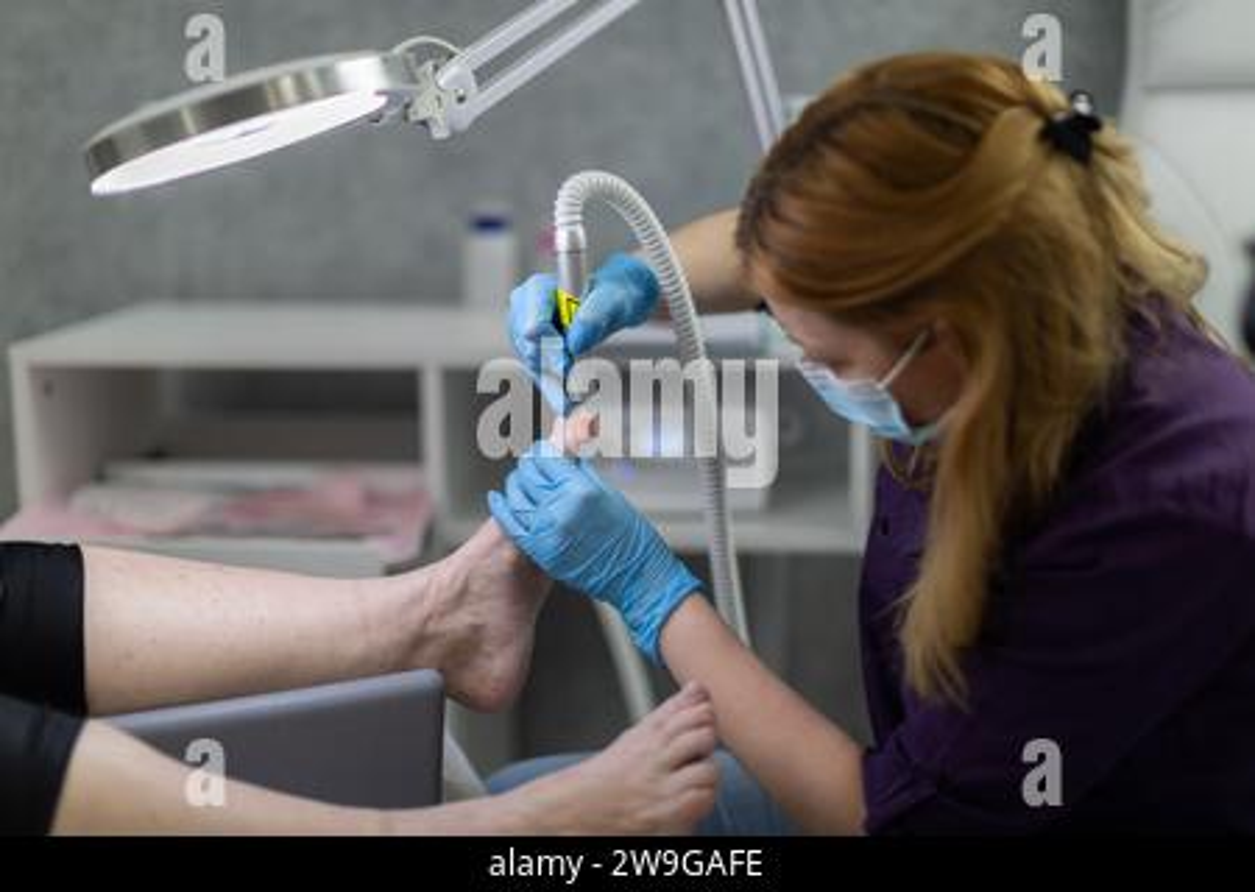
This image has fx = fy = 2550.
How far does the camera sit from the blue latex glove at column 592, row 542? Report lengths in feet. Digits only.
6.8
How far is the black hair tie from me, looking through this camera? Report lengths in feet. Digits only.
6.1
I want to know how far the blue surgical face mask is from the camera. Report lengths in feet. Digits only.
6.3
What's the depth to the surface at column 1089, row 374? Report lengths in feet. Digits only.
6.1
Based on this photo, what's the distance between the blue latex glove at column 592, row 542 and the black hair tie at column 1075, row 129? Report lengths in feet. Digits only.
1.7
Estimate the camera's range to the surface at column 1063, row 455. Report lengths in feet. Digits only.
6.2
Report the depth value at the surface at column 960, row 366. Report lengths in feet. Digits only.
6.1
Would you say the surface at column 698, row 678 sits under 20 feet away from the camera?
Yes
